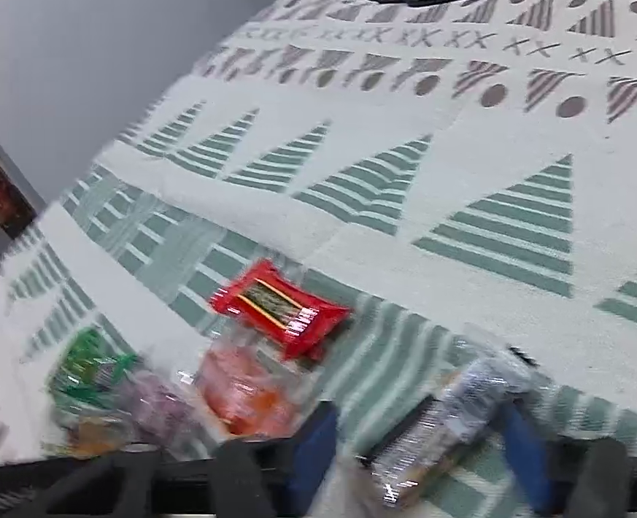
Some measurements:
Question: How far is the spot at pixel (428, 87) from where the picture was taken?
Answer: The depth of the spot at pixel (428, 87) is 30.4 cm.

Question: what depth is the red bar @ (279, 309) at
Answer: The camera is separated from the red bar @ (279, 309) by 21.7 cm.

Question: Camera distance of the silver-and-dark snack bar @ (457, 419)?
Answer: From the lens, the silver-and-dark snack bar @ (457, 419) is about 13.6 cm away.

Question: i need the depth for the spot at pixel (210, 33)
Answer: Measured from the camera, the spot at pixel (210, 33) is 146.4 cm away.

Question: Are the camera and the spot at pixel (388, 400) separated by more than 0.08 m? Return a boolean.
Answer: True

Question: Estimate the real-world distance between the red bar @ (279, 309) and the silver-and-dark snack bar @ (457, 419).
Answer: Between the red bar @ (279, 309) and the silver-and-dark snack bar @ (457, 419), the distance is 9.9 cm.

